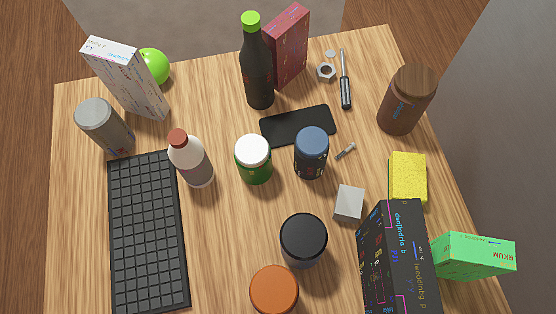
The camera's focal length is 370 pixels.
- the box near (x=288, y=43) depth estimate: 691 mm
- the jar near (x=311, y=152) depth estimate: 611 mm
- the screwdriver near (x=344, y=84) depth estimate: 778 mm
- the spot at pixel (x=386, y=268) depth estimate: 472 mm
- the spot at pixel (x=393, y=122) depth estimate: 701 mm
- the keyboard near (x=146, y=236) depth estimate: 663 mm
